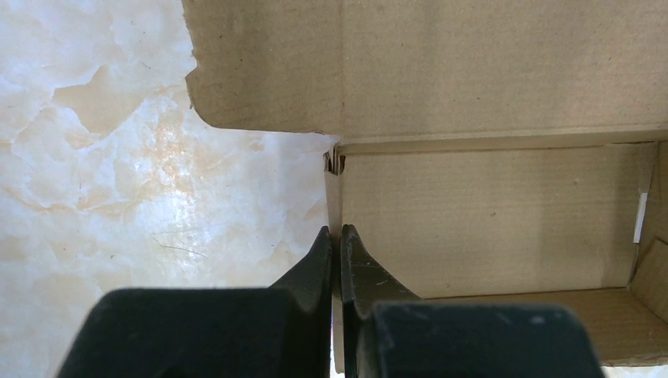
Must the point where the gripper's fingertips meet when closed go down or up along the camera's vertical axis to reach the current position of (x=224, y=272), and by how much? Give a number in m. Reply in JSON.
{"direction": "down", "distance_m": 0.028}

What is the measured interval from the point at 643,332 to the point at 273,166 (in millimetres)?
211

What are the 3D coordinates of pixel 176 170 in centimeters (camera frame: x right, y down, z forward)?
(-8.5, -1.0, 17.7)

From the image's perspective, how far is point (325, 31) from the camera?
106 millimetres

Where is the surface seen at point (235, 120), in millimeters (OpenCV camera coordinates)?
(-33, -22, 107)

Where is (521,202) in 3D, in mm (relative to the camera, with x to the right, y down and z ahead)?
(101, 8, 187)

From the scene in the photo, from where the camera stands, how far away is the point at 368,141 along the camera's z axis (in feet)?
0.402

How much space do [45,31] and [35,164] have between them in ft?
0.217

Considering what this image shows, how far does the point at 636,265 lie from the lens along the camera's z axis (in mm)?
196

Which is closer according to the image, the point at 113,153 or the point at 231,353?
the point at 231,353

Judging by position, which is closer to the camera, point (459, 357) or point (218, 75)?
point (459, 357)

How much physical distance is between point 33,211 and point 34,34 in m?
0.089

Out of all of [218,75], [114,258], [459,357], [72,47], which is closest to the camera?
[459,357]

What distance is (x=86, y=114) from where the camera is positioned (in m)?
0.168

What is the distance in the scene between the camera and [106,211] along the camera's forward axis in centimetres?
18.0

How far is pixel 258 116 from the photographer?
0.357ft

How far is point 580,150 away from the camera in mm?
181

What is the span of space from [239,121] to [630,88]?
139 mm

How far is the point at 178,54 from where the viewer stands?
0.538ft

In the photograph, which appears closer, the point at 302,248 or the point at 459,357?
the point at 459,357

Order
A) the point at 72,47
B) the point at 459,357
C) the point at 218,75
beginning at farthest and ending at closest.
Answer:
the point at 72,47 → the point at 218,75 → the point at 459,357

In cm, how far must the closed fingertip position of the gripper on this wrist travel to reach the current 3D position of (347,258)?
4.6

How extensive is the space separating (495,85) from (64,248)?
8.87 inches

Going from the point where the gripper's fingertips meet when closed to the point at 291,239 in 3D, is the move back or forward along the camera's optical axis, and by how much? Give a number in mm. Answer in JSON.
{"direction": "forward", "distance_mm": 39}

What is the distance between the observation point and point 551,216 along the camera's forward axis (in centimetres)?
18.9

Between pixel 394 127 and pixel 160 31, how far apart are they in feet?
0.408

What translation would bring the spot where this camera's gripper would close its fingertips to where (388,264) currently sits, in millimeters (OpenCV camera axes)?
(28, 23, 42)
